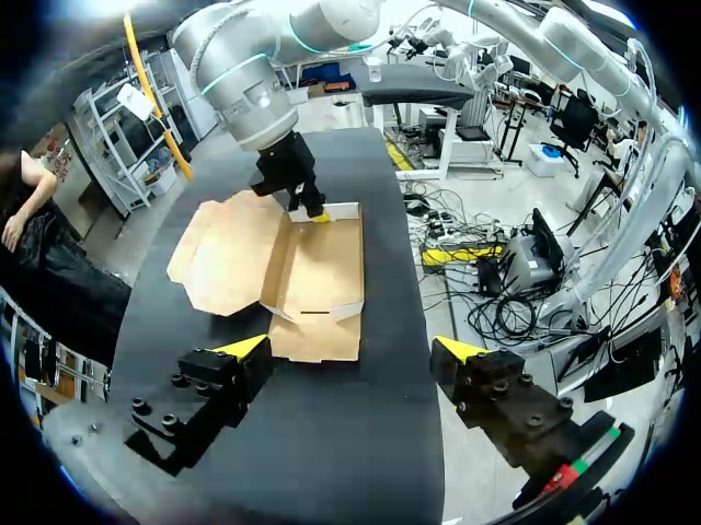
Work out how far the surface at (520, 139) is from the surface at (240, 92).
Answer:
It's about 335.4 cm.
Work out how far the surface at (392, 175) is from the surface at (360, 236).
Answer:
It's about 20.5 cm.
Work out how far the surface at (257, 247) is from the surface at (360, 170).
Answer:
It's about 31.6 cm.
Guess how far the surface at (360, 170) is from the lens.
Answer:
Estimated at 53.2 cm.
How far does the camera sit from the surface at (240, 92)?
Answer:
It's about 20.0 cm away.
